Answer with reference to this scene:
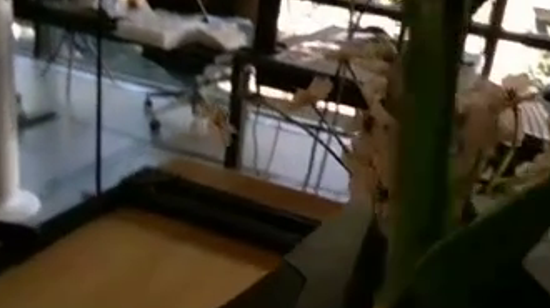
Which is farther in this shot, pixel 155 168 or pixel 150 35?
pixel 150 35

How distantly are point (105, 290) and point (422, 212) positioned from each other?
0.57m

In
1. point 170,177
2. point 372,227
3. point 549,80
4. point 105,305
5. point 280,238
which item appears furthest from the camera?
point 549,80

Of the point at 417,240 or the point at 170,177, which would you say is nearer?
the point at 417,240

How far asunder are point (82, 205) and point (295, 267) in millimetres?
695

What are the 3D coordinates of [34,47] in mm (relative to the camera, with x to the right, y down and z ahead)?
(-1760, -800, 4319)

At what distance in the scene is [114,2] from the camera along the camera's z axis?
266.9cm

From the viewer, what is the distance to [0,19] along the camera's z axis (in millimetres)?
2125

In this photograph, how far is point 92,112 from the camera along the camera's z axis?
3.71 m

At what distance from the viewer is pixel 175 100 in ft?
12.51

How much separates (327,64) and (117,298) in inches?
25.68

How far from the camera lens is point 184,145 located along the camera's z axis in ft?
11.08

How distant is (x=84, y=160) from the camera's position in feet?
10.03

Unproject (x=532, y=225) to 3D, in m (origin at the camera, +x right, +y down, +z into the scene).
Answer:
(0.041, 0.012, 0.081)

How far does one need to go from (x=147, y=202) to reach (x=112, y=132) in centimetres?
279.3

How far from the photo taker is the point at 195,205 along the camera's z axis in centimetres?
76.6

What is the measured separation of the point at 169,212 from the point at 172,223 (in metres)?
0.02

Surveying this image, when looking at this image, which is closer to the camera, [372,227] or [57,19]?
[372,227]

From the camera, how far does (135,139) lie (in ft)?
11.17

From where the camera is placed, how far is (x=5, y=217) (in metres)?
2.48

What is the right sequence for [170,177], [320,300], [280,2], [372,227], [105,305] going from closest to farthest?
[320,300] < [372,227] < [105,305] < [170,177] < [280,2]

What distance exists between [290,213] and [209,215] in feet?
0.36

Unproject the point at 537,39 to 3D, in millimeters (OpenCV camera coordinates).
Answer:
(1569, -689, 3002)
